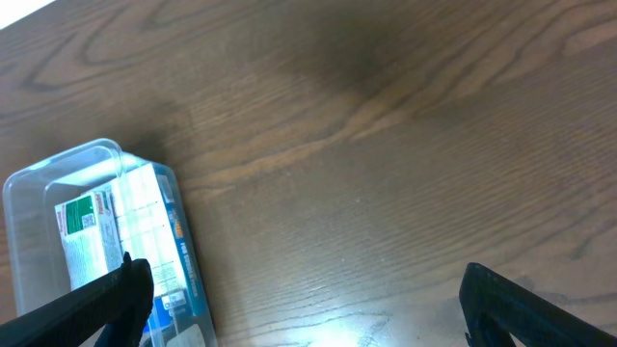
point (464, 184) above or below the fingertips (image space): above
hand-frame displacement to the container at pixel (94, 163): 0.21 m left, 0.05 m down, 0.21 m forward
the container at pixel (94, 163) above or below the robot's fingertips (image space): above
